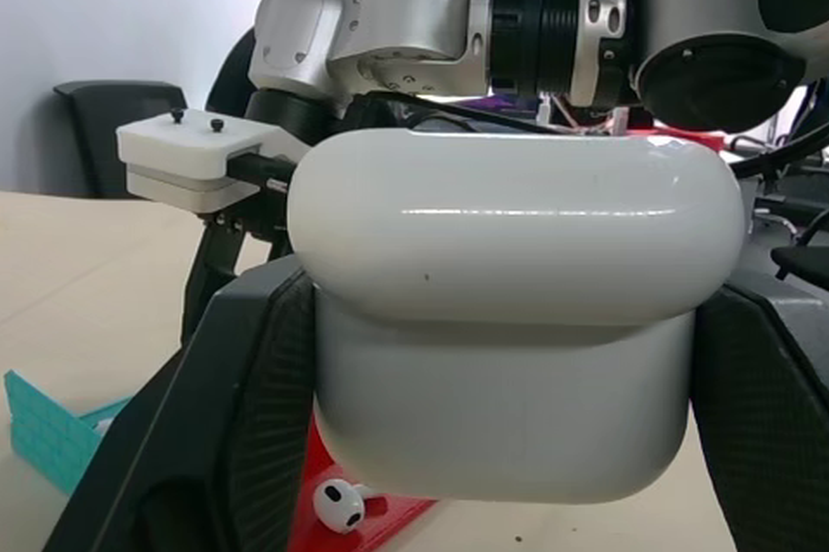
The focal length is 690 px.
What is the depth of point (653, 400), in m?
0.085
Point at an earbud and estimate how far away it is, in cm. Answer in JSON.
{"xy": [340, 499], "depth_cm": 23.9}
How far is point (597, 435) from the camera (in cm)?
8.5
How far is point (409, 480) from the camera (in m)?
0.089
